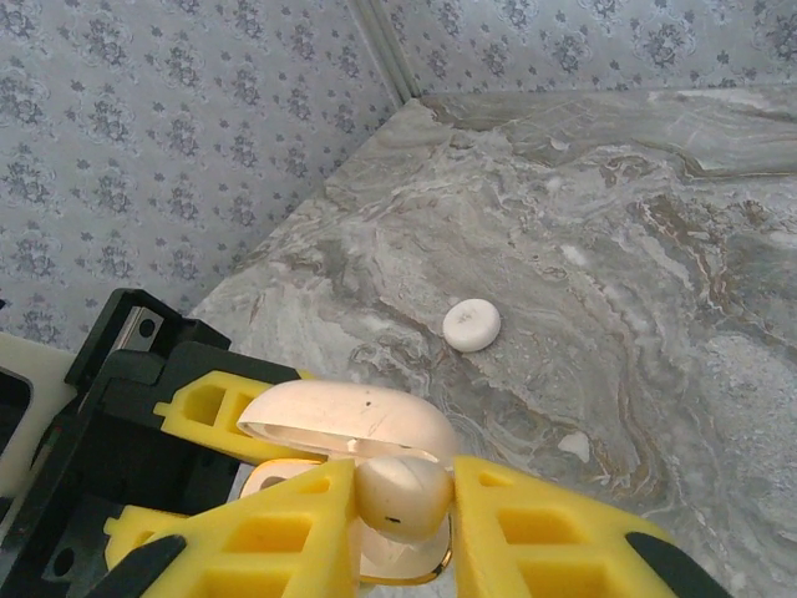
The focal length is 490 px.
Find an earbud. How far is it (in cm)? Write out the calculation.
Position in the image: (401, 492)
Endpoints: (401, 541), (405, 457)
Size in the image = √((405 - 401)² + (541 - 457)²) = 84 px
Actual size ≈ 1.4 cm
Distance from the camera = focal length · actual size / size in the image = 490 · 1.4 / 84 = 8.2 cm
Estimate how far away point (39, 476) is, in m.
0.129
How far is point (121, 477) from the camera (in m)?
0.141
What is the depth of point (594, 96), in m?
0.584
